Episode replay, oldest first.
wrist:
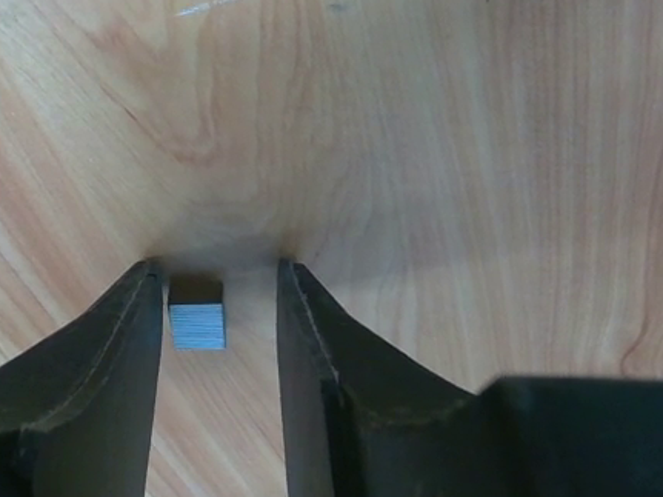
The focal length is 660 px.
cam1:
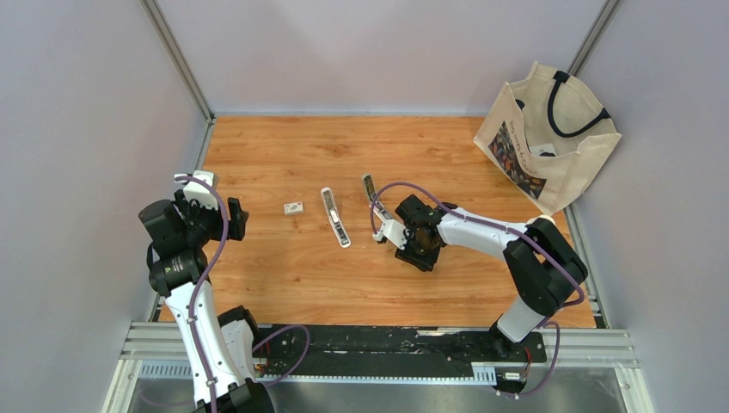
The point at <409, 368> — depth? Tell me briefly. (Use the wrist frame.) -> Depth: 90mm.
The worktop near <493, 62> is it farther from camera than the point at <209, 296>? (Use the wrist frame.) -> no
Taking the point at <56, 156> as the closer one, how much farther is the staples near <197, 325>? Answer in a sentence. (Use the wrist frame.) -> I'd say 34mm.
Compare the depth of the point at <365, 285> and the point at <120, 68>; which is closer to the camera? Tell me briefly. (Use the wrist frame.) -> The point at <120, 68>, I think.
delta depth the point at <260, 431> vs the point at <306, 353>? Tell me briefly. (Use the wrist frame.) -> Around 100mm, I think.
